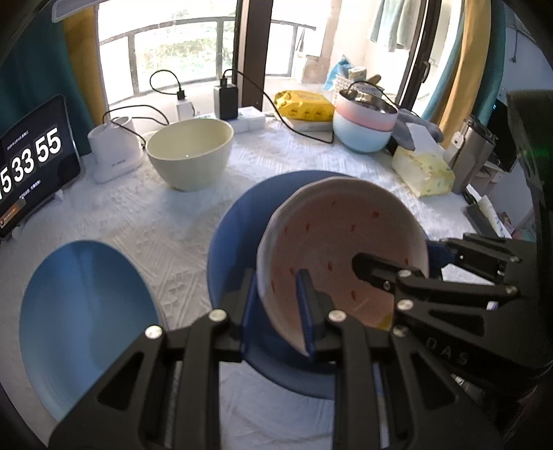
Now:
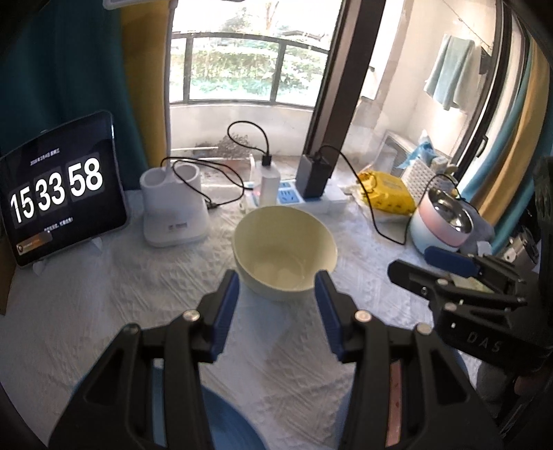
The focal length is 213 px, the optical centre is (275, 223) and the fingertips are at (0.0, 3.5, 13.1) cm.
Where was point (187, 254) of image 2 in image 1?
[124, 179]
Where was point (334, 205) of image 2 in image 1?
[252, 123]
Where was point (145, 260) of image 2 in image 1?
[94, 193]
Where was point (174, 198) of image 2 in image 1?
[113, 141]
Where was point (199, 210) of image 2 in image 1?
[134, 147]
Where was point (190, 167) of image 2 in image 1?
[125, 116]
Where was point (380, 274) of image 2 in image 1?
[301, 164]
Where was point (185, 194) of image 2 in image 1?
[122, 135]
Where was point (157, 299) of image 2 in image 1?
[99, 215]
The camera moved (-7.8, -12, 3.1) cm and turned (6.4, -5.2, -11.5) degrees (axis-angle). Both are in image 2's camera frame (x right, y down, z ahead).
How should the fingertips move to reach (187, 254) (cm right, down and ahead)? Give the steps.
Match in image 1: (124, 179)
Lens distortion: too large to triangulate
Estimated depth ≈ 26.1 cm
Right of the camera ≈ -11.6 cm
Down from the camera ≈ 4.1 cm
Offset = (right, down, depth) - fingertips = (-11.6, 4.1, 26.1) - (0.0, 3.5, 13.1) = (-11.6, 0.6, 13.0) cm
Would the fingertips close on that exact spot? no
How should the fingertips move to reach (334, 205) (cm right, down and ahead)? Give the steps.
Match in image 1: (252, 123)
Lens distortion: too large to triangulate
Estimated depth ≈ 36.2 cm
Right of the camera ≈ 10.4 cm
Down from the camera ≈ -3.1 cm
Offset = (right, down, depth) - fingertips = (10.4, -3.1, 36.2) - (0.0, 3.5, 13.1) = (10.4, -6.6, 23.1) cm
Would the fingertips close on that exact spot? no
